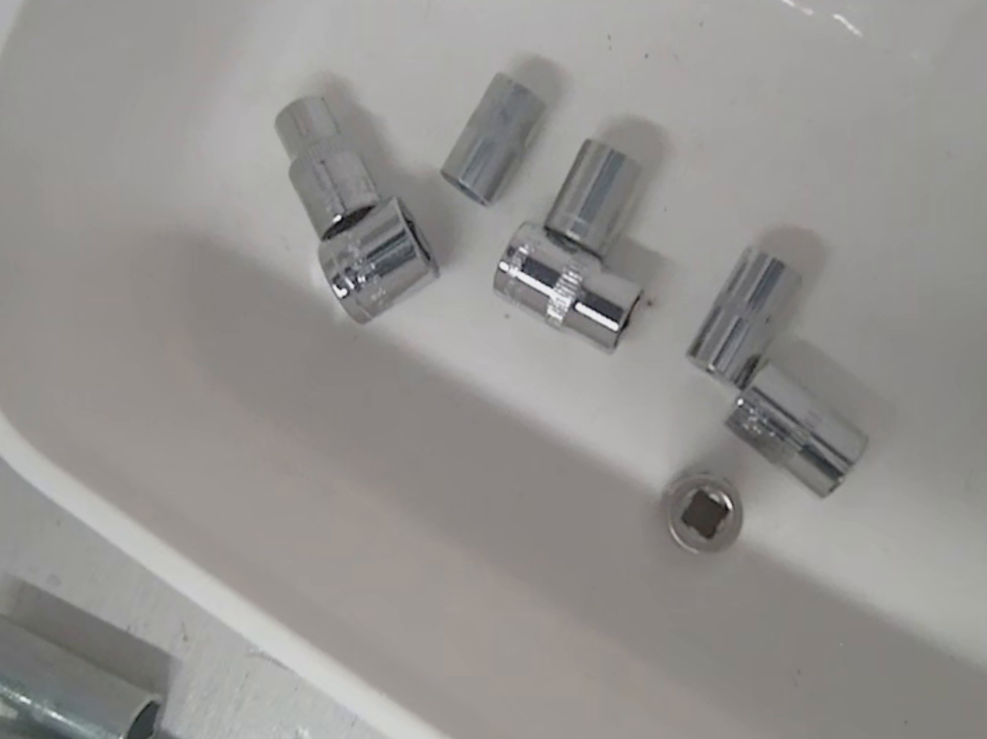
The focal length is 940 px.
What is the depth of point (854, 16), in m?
0.19
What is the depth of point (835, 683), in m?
0.20
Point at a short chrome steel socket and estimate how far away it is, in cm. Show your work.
Location: (555, 277)
Endpoints: (504, 252), (629, 321)
Span in the image = sqrt((629 - 504)^2 + (321 - 252)^2) = 143 px
Actual span: about 3.0 cm
Depth = focal length * actual span / span in the image = 940 * 3.0 / 143 = 19.7 cm
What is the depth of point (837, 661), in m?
0.20
